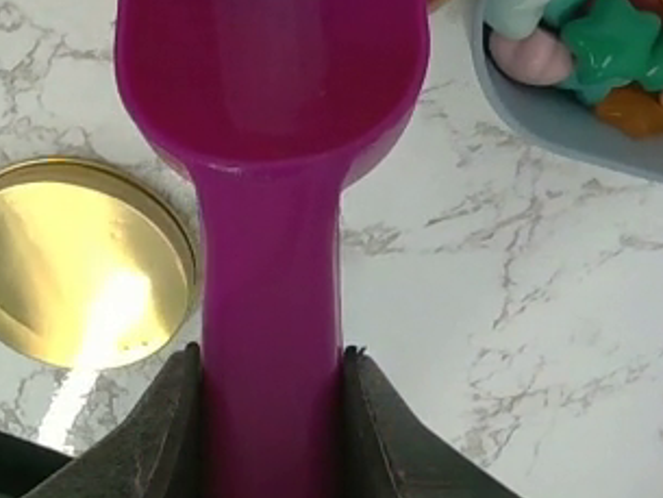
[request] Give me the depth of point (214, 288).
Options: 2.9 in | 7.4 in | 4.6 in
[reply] 4.6 in
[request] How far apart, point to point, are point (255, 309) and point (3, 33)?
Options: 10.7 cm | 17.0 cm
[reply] 17.0 cm
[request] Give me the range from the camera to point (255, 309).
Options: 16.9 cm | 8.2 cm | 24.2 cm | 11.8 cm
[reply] 11.8 cm
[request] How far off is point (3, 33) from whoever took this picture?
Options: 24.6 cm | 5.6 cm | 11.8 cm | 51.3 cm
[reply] 24.6 cm
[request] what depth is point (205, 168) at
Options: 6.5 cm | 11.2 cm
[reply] 11.2 cm
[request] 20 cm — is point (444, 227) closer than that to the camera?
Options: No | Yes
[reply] No
